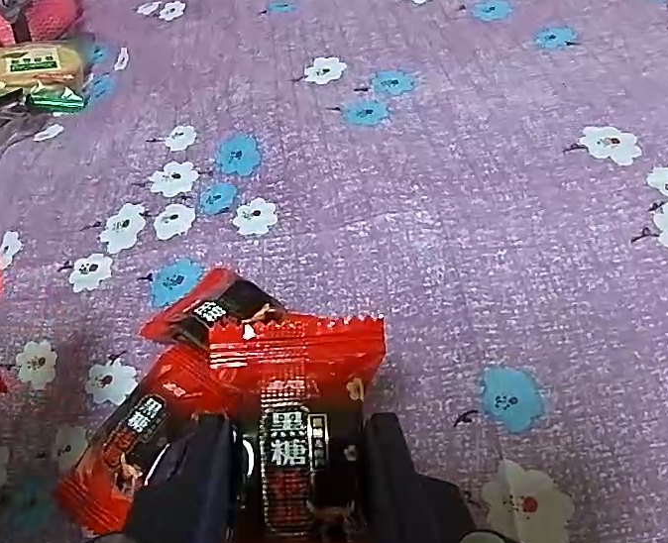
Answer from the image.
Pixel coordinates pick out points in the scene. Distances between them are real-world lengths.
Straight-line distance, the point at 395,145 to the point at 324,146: 3.0 centimeters.
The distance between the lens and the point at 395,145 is 24.1 centimeters.
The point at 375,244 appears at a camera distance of 20.7 centimeters.
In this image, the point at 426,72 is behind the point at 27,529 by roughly 11.2 centimeters.
